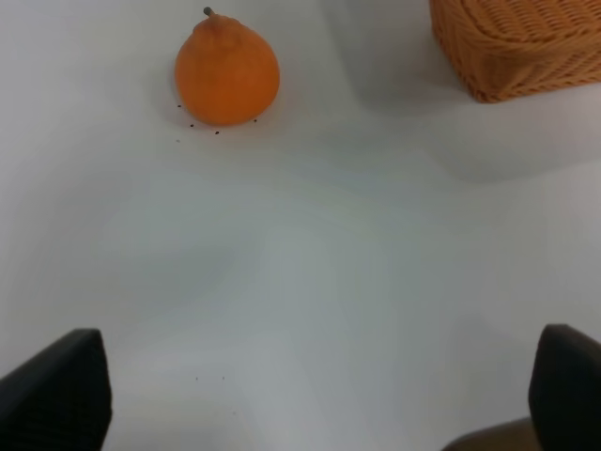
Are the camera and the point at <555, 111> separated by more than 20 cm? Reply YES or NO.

YES

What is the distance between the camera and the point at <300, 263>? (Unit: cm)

40.1

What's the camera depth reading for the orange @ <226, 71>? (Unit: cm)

42.4

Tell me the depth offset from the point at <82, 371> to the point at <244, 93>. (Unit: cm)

33.5

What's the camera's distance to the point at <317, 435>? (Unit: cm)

33.8

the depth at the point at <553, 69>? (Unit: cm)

42.7

